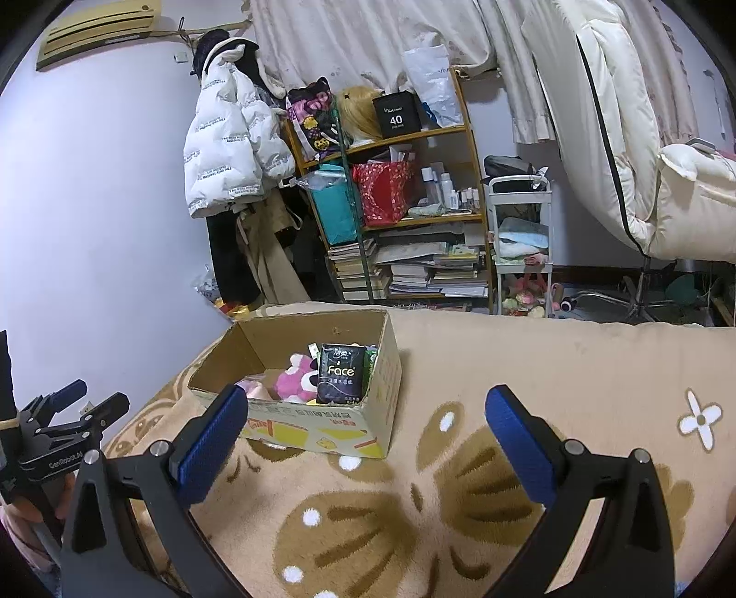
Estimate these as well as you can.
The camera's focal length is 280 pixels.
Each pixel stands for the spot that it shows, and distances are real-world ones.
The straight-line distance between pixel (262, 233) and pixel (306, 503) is one thousand one hundred thirty-two millimetres.
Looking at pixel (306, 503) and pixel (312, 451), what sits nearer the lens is pixel (306, 503).
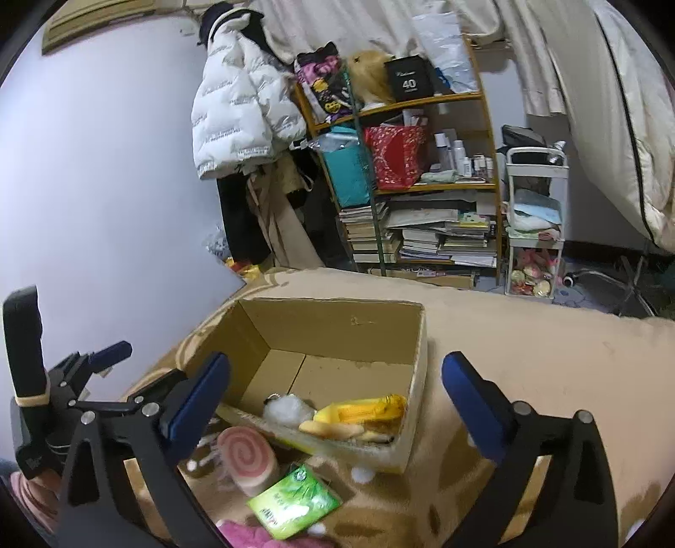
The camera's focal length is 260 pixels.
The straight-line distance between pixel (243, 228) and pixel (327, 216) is four hundred three millimetres.
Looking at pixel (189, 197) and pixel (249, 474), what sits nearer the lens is pixel (249, 474).
